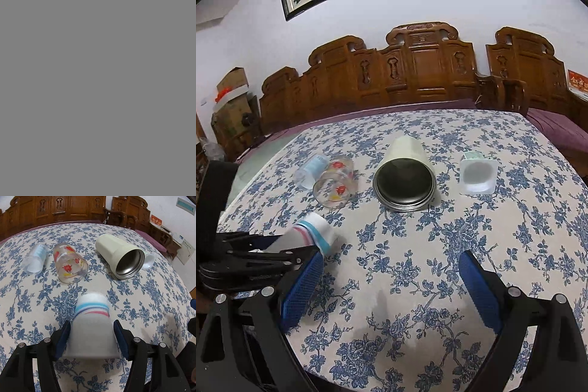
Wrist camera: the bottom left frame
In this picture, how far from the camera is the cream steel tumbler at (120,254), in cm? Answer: 17.2 cm
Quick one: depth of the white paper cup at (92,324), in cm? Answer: 9.1 cm
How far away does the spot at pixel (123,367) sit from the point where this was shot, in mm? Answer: 122 mm
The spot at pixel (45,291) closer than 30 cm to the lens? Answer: Yes
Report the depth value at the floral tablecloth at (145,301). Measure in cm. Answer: 21.0 cm
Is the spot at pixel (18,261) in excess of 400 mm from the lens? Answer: No
